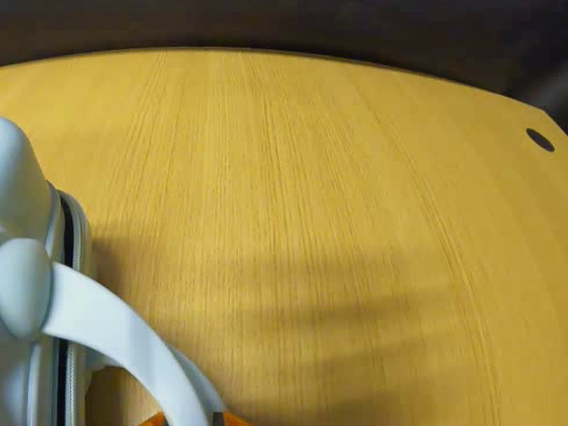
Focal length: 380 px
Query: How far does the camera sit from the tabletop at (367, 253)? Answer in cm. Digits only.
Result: 27.4
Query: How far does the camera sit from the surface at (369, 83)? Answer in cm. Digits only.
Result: 45.5
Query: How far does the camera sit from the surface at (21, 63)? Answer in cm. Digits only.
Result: 40.8
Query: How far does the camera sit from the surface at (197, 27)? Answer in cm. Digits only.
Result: 43.1
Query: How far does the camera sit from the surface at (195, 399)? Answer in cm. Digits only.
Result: 11.1
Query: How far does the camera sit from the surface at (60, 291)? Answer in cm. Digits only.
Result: 11.8
